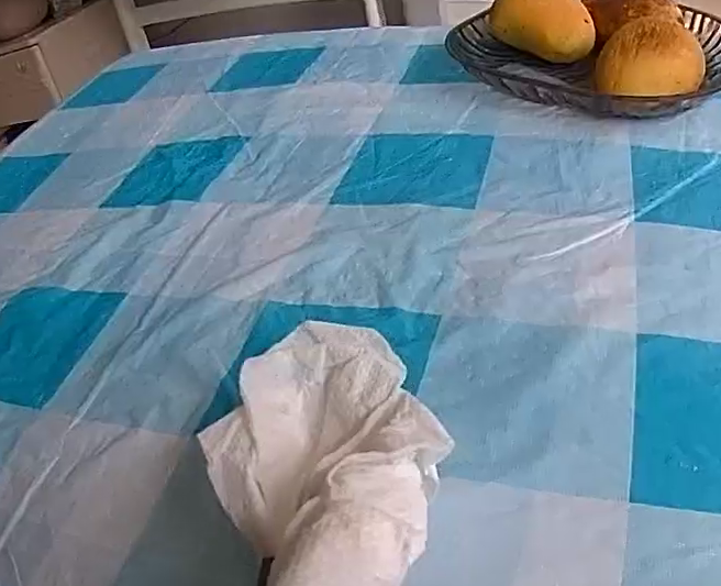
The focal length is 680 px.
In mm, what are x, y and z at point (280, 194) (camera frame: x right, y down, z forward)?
(-31, -39, 262)

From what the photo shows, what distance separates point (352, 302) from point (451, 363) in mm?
40

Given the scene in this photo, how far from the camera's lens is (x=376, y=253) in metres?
0.222

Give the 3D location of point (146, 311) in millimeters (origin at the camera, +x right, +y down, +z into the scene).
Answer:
(-71, 5, 218)

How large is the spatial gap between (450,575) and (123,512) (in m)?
0.082

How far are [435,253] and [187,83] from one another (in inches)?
9.46

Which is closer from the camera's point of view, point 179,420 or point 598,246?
point 179,420

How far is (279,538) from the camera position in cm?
12.2

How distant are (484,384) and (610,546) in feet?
0.182

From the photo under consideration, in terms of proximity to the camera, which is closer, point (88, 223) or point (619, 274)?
point (619, 274)

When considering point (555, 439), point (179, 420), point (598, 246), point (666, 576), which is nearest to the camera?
point (666, 576)

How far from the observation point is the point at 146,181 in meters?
0.295

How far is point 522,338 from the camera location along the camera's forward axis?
18.1 cm

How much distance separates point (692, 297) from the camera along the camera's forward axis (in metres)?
0.183

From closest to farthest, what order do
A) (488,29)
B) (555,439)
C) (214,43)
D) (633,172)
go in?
(555,439)
(633,172)
(488,29)
(214,43)

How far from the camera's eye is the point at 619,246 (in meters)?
0.207

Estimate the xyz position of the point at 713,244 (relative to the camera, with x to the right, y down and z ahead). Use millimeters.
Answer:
(115, -20, 201)

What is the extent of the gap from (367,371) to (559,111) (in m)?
0.192

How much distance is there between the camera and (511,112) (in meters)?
0.289

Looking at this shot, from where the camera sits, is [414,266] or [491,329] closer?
[491,329]

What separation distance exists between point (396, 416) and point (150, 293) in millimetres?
125

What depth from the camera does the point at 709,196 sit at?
223 millimetres

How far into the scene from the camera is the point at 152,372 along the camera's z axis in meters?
0.194
